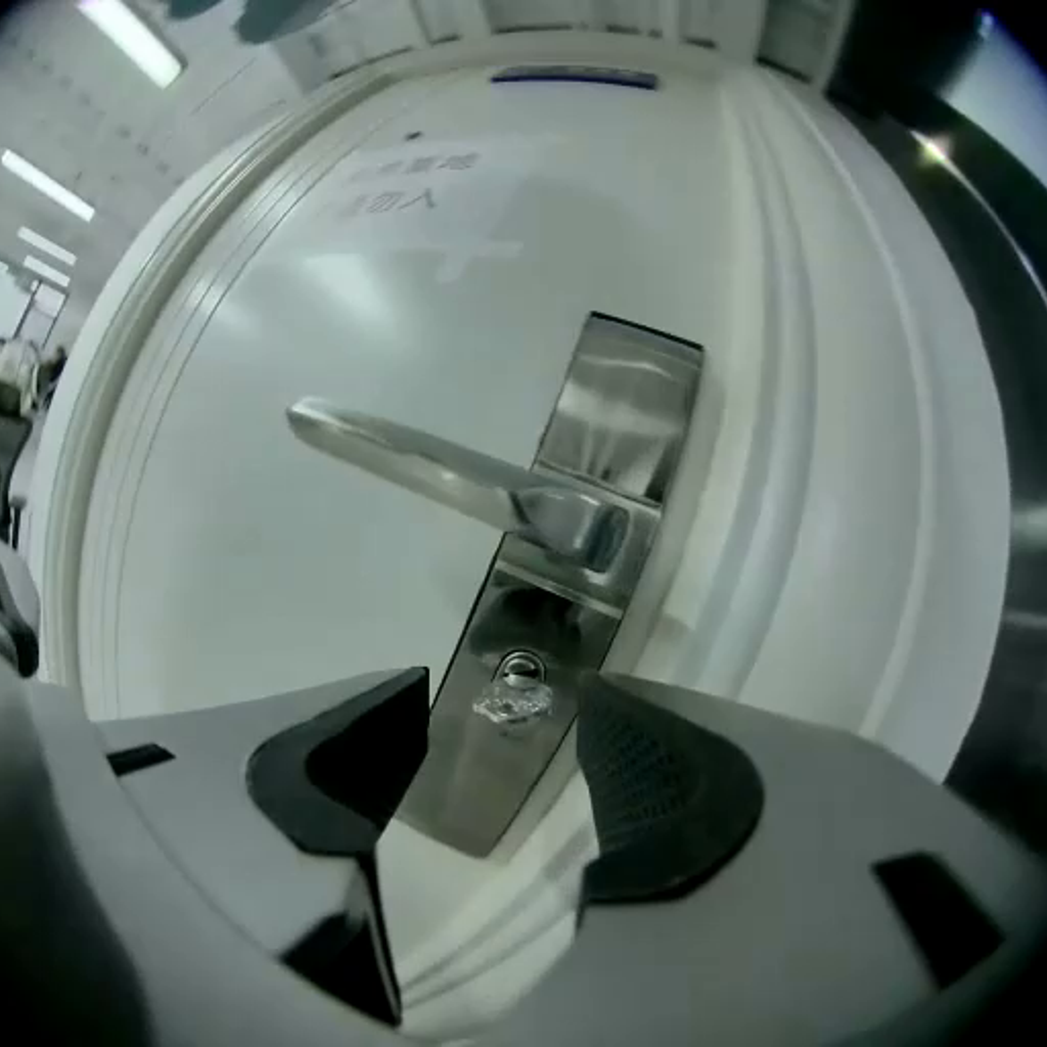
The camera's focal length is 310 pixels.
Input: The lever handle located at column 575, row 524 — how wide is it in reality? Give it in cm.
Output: about 2.0 centimetres
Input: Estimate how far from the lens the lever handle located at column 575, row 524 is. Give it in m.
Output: about 0.090 metres
